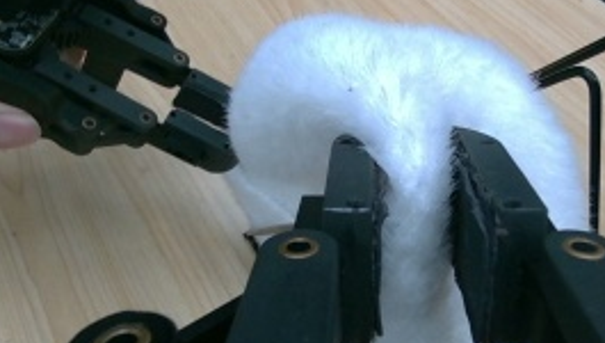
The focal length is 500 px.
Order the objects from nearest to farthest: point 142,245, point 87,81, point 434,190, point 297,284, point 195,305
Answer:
point 297,284, point 434,190, point 87,81, point 195,305, point 142,245

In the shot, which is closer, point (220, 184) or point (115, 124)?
point (115, 124)

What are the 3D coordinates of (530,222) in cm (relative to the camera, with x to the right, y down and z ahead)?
(3.4, 0.8, 7.0)

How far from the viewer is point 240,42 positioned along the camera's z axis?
1.323 ft

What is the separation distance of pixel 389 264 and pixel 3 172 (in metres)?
0.334

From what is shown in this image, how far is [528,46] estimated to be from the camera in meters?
0.378

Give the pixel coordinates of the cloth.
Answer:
(402, 78)

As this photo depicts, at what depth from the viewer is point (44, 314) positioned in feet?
0.987

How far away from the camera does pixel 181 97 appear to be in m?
0.249

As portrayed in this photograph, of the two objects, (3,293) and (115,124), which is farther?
(3,293)

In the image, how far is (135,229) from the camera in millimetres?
324

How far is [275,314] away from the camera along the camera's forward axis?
5.8 cm

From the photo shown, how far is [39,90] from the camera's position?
20.1 cm

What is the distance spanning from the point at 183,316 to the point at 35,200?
129mm

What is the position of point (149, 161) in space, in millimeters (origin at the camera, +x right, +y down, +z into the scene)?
(-101, -8, 350)

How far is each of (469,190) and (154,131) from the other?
16.5 centimetres

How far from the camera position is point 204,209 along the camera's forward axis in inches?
12.92
